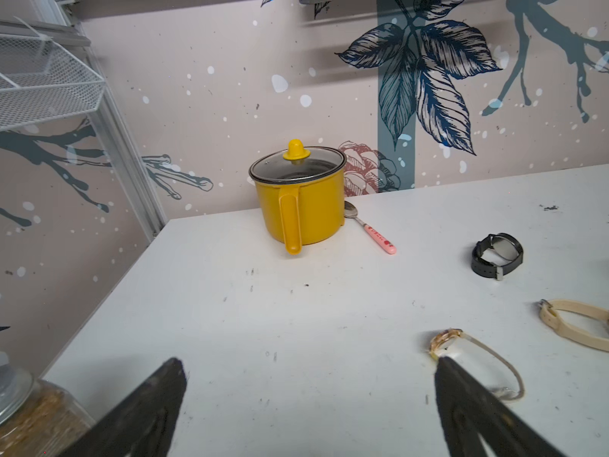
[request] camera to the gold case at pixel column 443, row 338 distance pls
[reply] 10.8 inches
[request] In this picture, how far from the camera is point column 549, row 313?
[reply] 10.9 inches
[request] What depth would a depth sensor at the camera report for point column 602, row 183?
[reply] 19.8 inches
